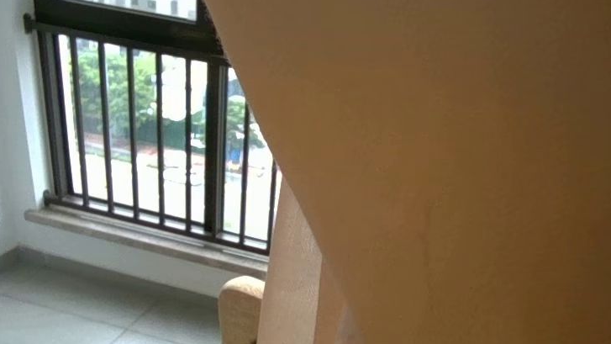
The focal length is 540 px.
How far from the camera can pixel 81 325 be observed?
2172 millimetres

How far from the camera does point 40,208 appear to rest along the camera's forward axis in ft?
8.06

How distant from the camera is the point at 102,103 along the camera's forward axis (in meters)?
2.31

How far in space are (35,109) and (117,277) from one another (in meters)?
0.76

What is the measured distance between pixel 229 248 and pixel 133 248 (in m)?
0.41

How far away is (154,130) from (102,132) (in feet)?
0.76

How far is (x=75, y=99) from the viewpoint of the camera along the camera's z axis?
2.34m

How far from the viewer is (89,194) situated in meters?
2.47

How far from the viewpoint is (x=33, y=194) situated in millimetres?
2417

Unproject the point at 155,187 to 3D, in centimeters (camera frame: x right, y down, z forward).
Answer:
(-61.8, 7.4, 236.4)

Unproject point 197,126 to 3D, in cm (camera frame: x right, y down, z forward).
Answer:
(-41.3, -17.0, 221.2)

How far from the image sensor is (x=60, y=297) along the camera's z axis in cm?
232.5

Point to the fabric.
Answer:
[551,170]

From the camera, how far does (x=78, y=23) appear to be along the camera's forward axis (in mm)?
2223

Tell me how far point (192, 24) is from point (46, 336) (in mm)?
1276
